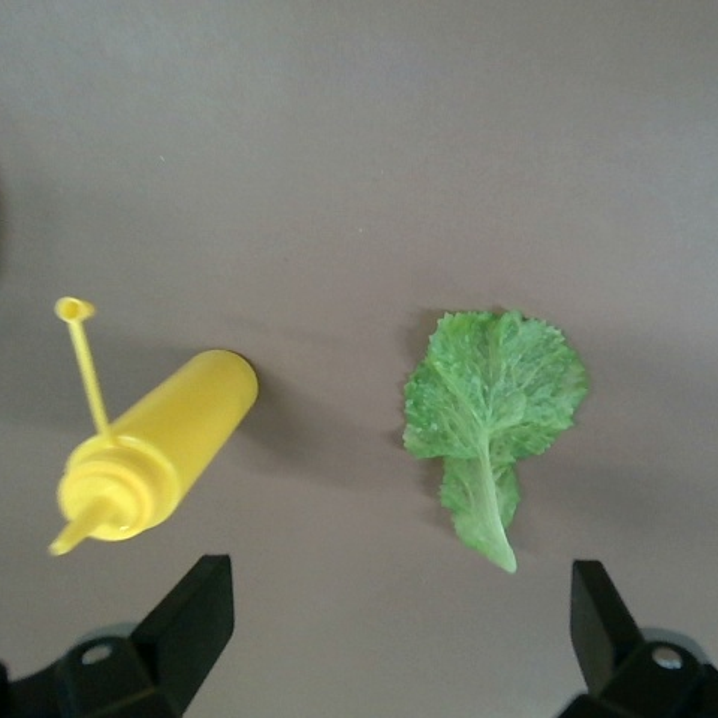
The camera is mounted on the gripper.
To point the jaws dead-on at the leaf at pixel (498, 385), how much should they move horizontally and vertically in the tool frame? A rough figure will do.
right: 5 cm, then up: 2 cm
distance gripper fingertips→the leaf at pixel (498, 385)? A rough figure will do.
21 cm
